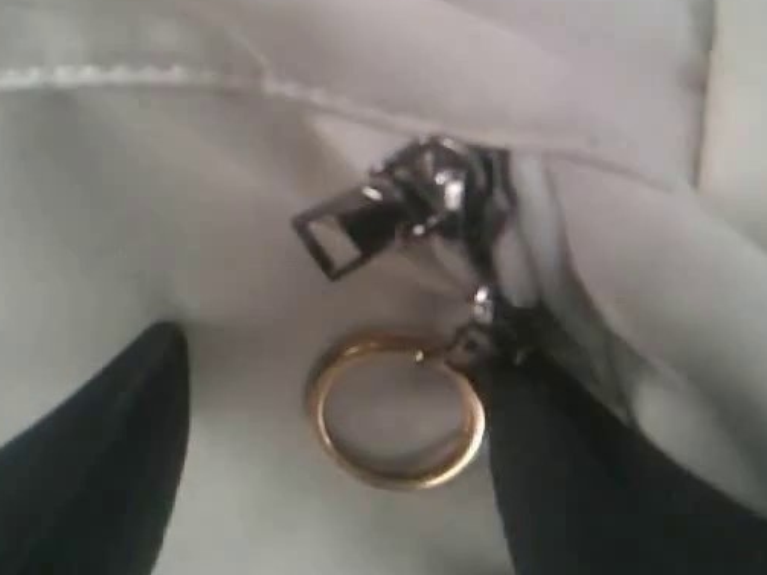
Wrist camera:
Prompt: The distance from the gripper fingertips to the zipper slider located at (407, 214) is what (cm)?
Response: 4

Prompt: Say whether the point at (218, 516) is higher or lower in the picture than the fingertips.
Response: lower

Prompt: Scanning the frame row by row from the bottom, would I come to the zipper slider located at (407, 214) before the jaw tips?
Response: no

